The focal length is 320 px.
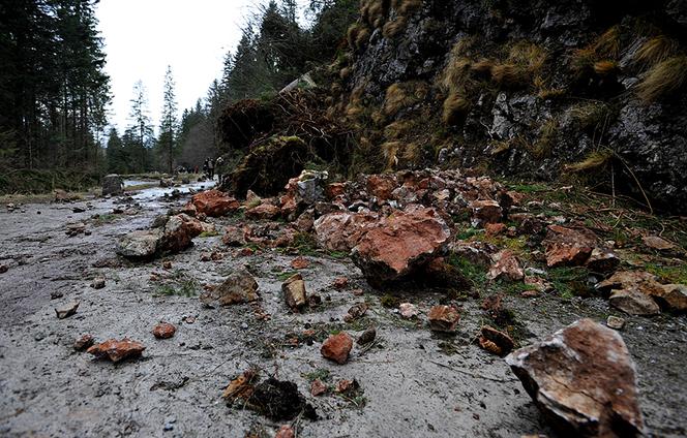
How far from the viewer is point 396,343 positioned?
163 centimetres

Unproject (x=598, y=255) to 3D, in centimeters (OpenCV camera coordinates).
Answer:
(179, 26, 223)

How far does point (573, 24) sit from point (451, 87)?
2.14 m

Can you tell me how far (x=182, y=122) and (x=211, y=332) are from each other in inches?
2426

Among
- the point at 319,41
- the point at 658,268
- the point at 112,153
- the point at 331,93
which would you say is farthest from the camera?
the point at 112,153

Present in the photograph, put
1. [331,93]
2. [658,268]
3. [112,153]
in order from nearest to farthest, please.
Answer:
[658,268] → [331,93] → [112,153]

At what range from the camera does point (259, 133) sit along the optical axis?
8.23 meters

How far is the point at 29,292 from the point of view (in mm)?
2174

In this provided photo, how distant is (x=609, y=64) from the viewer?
418 cm

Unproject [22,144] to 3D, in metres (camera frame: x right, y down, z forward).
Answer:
(-16.61, -3.88, 16.39)

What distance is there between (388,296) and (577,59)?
4958 millimetres

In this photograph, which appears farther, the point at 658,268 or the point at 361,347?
the point at 658,268

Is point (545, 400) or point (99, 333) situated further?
point (99, 333)

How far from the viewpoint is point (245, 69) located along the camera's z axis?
1716cm

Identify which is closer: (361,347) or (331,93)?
(361,347)

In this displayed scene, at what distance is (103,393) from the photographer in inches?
48.6

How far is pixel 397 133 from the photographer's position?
743cm

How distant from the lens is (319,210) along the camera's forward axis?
157 inches

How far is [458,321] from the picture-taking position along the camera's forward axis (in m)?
1.81

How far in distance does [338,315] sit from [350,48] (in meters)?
11.4

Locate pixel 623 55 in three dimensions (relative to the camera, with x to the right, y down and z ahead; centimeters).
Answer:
(370, -217, 419)

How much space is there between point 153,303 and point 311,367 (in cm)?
125

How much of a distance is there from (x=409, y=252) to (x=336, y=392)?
3.70ft
